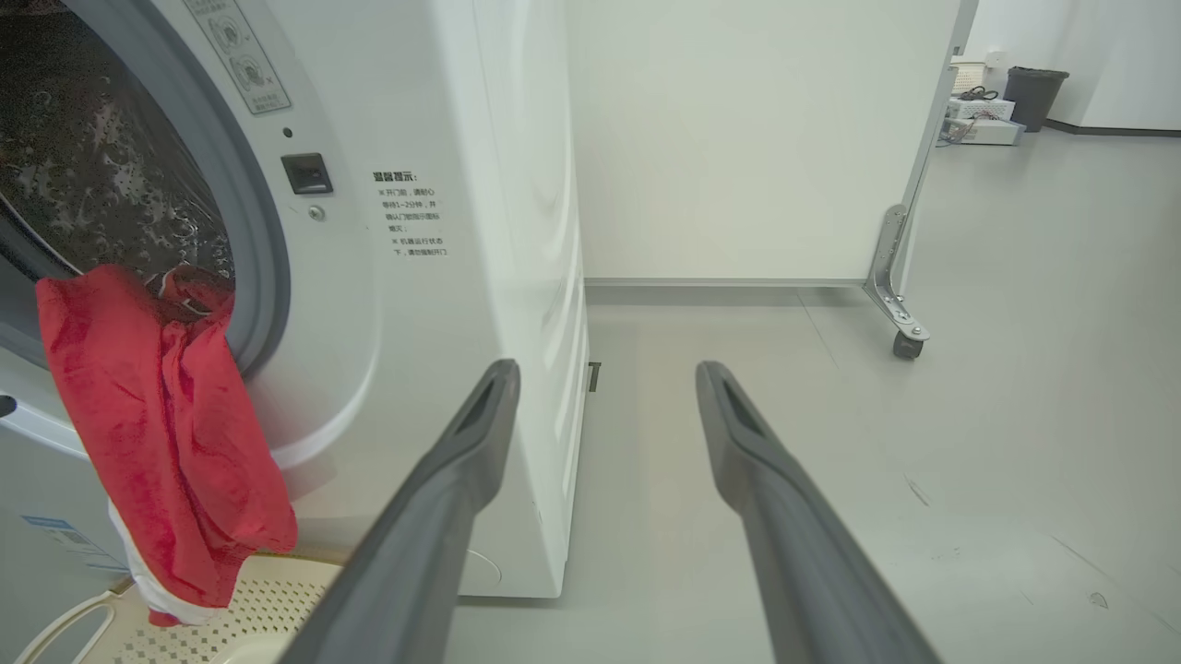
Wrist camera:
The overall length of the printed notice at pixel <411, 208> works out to 4.5 centimeters.
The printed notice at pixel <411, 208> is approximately 3.2 centimeters in width.
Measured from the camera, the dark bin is 281.6 centimeters away.
